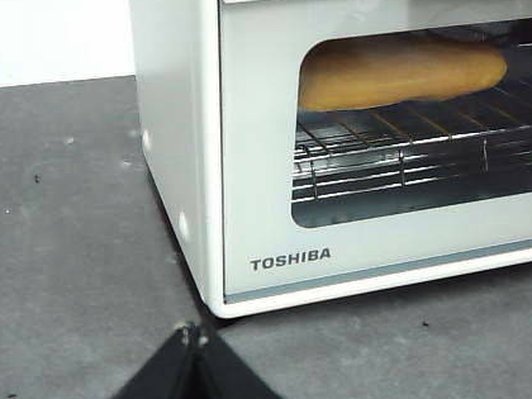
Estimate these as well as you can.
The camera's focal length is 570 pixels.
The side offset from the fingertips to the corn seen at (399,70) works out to 0.117 m right.
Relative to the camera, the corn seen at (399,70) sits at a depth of 0.333 m.
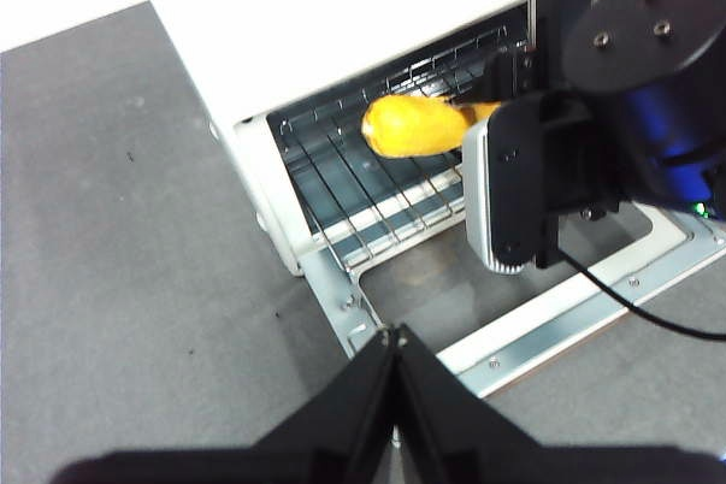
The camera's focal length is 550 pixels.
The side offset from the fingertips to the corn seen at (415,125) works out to 0.011 m right.
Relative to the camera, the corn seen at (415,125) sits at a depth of 0.313 m.
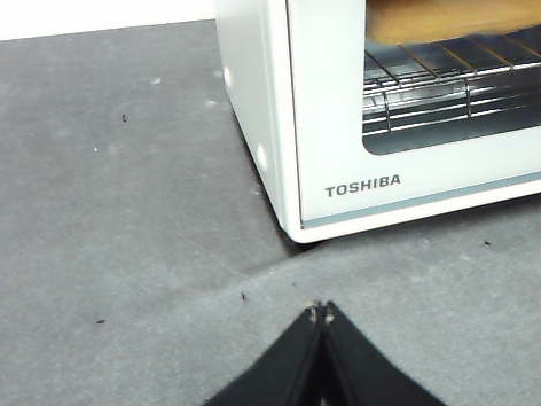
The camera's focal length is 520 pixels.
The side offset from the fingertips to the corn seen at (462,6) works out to 0.084 m right.
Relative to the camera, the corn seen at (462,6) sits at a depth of 0.316 m.
